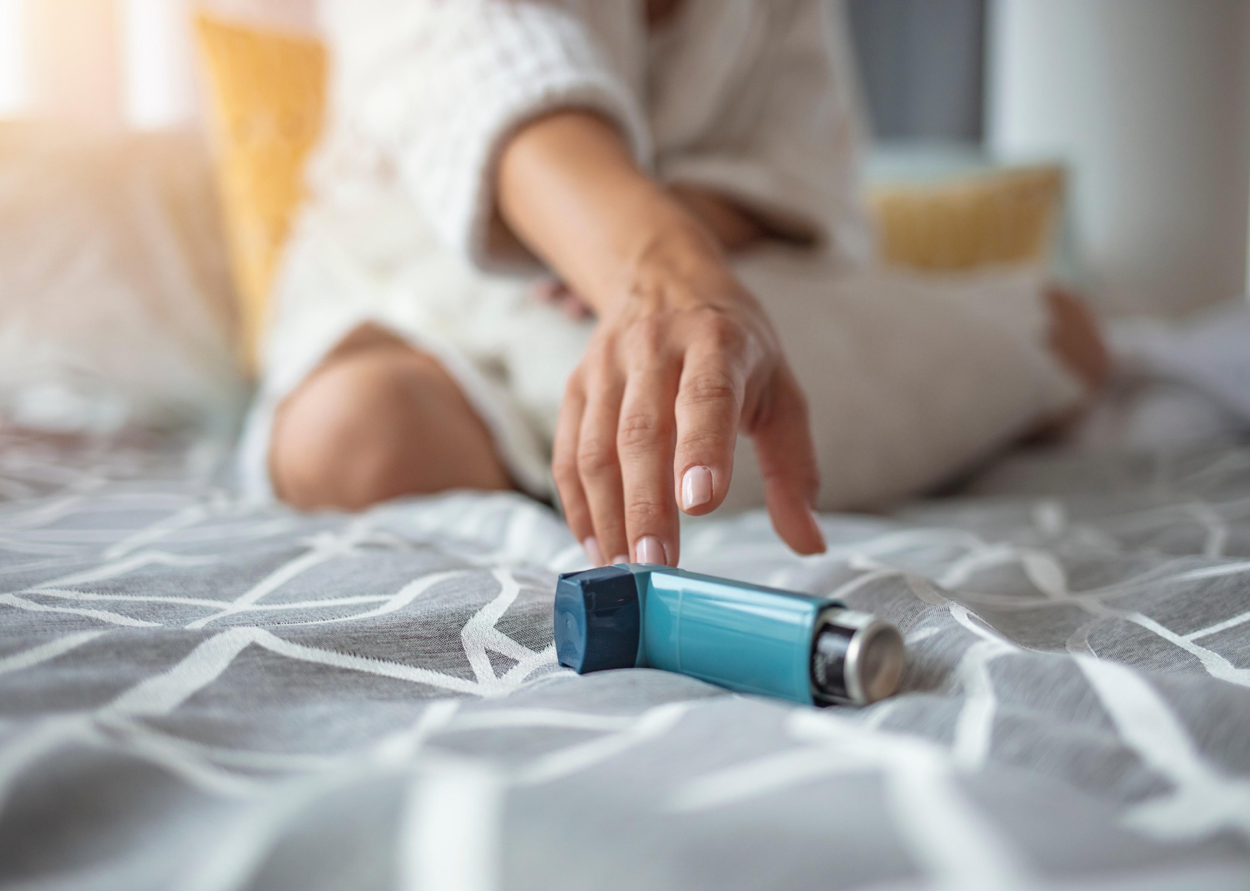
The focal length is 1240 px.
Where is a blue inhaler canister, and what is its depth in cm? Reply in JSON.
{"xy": [725, 634], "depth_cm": 28.9}
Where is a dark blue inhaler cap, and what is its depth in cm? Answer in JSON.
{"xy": [598, 620], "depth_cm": 29.9}
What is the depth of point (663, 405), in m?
0.335
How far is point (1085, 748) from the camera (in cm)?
24.6
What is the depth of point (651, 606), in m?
0.303
